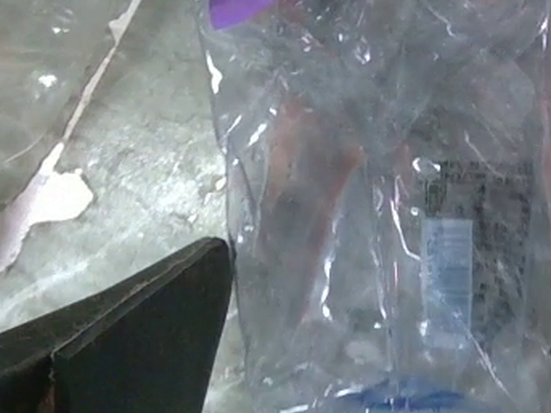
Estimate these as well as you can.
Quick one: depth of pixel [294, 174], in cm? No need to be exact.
16 cm.

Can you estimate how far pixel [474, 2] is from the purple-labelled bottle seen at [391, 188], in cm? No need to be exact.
4 cm.

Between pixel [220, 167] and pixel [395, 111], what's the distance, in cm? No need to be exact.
4 cm.

